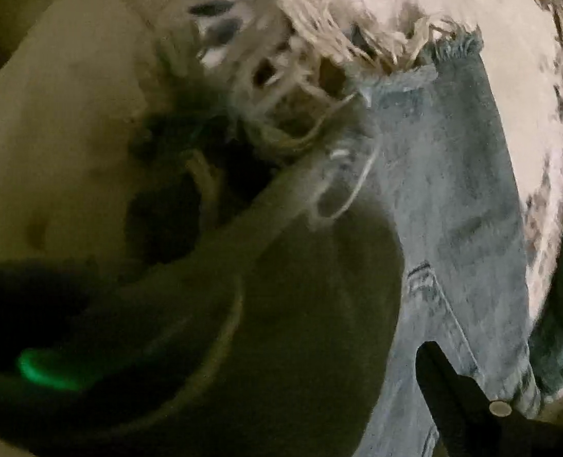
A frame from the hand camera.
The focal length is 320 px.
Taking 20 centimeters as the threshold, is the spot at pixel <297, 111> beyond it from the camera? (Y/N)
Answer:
N
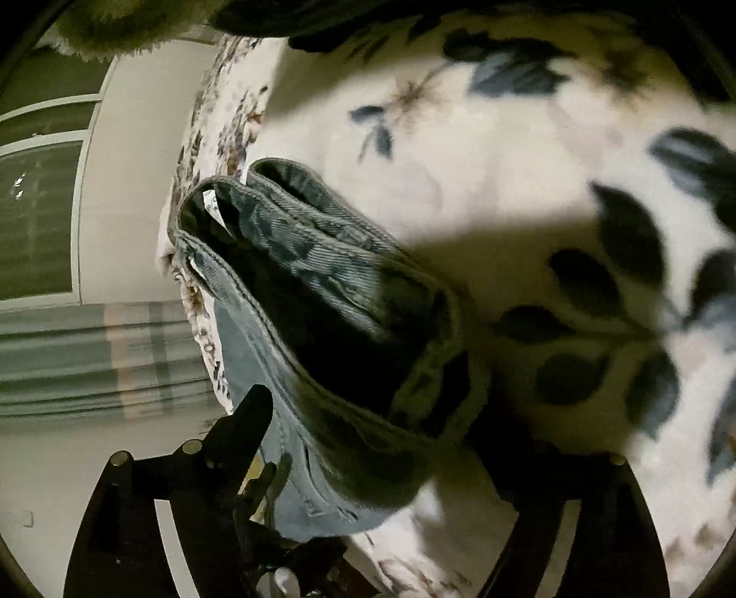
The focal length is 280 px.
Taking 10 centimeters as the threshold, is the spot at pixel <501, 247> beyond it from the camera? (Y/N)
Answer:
N
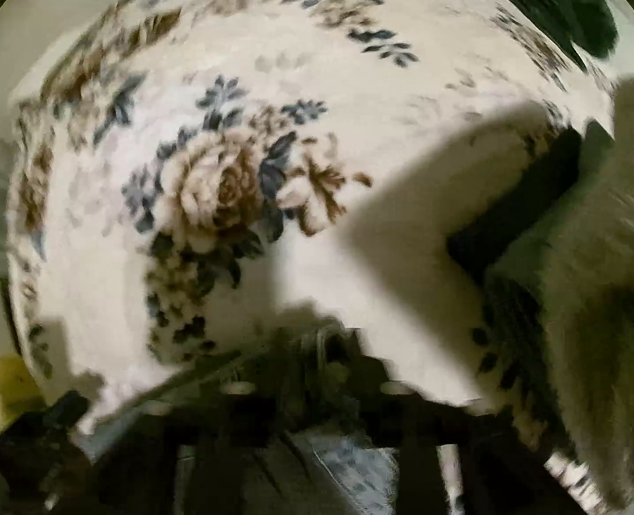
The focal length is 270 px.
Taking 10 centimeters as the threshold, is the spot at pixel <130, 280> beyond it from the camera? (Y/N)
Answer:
Y
